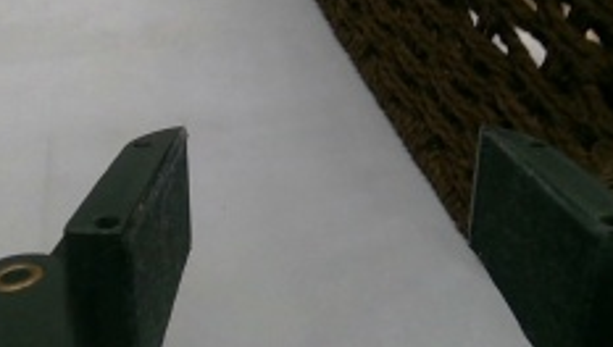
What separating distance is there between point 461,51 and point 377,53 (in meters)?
0.047

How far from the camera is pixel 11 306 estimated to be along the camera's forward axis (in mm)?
60

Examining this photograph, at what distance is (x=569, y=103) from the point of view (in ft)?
0.534

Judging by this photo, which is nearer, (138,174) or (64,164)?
(138,174)

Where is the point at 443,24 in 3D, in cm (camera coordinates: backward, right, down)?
(-19.5, 4.7, -5.1)

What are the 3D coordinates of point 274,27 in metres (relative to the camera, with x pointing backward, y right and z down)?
(-0.258, -0.015, -0.067)

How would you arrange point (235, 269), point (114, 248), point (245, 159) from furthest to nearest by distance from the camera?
1. point (245, 159)
2. point (235, 269)
3. point (114, 248)

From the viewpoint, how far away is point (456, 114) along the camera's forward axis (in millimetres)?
198

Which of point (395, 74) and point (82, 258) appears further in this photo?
point (395, 74)

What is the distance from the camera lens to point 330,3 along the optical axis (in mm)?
261

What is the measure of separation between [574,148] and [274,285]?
97 millimetres

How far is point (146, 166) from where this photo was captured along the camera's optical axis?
8.6 centimetres

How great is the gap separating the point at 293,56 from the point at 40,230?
12.7 cm

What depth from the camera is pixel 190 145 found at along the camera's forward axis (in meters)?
0.208

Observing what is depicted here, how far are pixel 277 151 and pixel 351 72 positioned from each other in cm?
5.7

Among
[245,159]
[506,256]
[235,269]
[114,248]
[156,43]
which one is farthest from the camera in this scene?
[156,43]

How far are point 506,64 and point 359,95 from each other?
0.245 ft

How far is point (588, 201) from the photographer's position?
0.078 metres

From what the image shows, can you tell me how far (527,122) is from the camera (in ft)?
0.575

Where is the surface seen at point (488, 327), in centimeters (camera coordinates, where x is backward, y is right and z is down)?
(-18.8, 5.7, 4.9)

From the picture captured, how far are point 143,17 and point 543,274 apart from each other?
21.1cm

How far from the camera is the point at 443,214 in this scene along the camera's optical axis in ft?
0.697

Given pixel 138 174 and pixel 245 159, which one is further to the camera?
pixel 245 159
